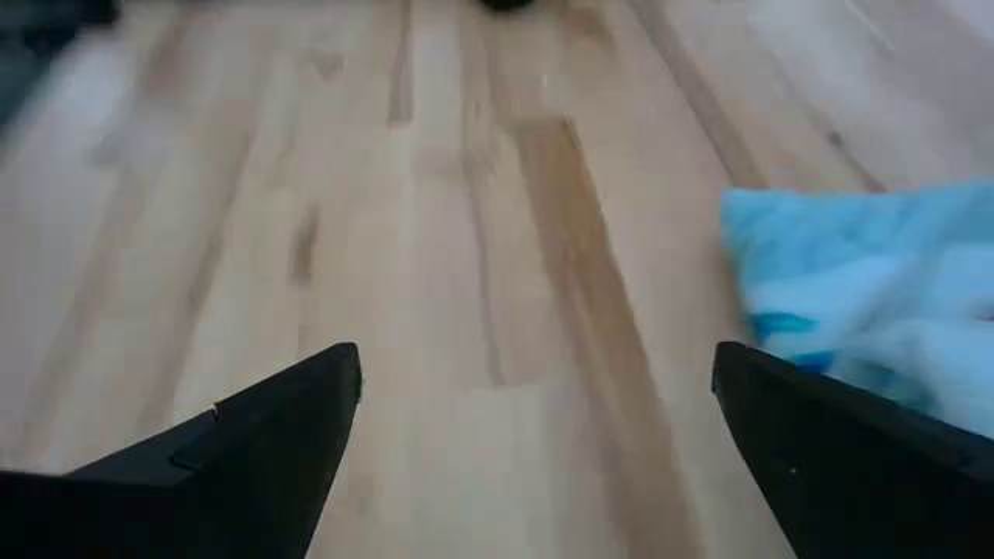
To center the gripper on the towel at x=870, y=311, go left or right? right
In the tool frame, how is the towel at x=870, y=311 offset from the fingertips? 5.4 inches to the right / 1.0 inches down / 3.4 inches forward
